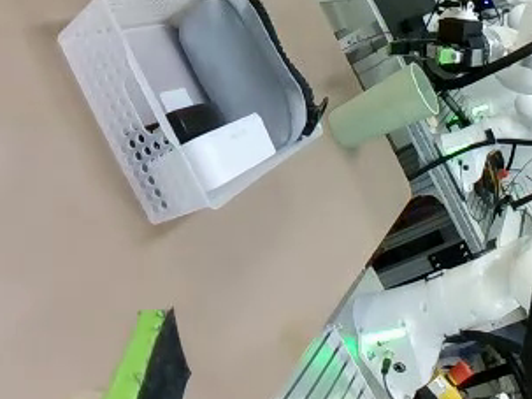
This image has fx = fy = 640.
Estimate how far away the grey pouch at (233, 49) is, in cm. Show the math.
Real span ≈ 18.4 cm
Edge pixels: (201, 1), (294, 139)
Apparent span = √((294 - 201)² + (139 - 1)²) = 166 px
Depth = focal length × real span / apparent span = 640 × 18.4 / 166 = 70.9 cm
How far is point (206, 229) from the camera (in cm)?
61.7
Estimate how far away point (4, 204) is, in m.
0.426
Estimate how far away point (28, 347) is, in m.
0.390
